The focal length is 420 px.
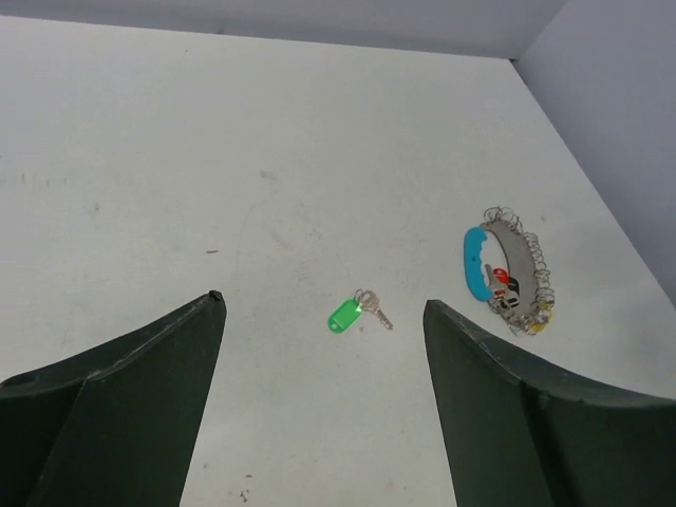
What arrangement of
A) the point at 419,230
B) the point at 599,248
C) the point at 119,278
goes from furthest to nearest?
the point at 599,248 > the point at 419,230 > the point at 119,278

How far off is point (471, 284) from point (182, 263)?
14.24 inches

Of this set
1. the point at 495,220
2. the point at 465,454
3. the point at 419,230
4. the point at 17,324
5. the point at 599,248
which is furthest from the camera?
the point at 599,248

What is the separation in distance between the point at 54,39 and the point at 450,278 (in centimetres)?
57.9

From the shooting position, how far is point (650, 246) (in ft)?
2.448

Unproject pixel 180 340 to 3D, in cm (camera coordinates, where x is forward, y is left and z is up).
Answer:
(11.0, 4.1, -2.2)

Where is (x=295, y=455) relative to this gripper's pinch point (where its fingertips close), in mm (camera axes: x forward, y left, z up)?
(235, 33, -167)

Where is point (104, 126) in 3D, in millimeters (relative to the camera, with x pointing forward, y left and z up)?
(473, 267, 152)

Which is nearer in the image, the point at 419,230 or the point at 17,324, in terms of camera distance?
the point at 17,324

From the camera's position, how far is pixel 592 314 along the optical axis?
610 mm

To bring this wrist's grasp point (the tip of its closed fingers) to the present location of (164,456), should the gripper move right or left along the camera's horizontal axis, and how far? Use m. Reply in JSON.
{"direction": "left", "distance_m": 0.037}

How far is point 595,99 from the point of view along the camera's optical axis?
0.795 m

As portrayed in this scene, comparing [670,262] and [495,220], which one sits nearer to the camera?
[495,220]

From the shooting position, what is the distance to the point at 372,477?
399mm

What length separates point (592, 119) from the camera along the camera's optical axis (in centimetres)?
80.6

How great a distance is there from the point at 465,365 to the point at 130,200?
0.434 meters

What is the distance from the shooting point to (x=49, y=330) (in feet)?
1.184

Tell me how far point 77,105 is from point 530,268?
0.630m

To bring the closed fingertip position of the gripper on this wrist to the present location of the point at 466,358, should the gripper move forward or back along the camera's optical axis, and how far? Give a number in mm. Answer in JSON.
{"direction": "back", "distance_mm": 50}

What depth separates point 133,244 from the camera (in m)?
0.423

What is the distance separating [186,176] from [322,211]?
16.7 cm

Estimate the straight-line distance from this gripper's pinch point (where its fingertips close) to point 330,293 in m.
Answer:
0.327

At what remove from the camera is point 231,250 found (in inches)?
18.02

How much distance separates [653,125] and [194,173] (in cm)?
76.7

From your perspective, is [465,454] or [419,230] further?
[419,230]

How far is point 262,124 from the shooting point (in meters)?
0.558

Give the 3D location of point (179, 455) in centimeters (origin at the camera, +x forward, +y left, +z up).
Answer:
(11.2, 4.2, -5.3)
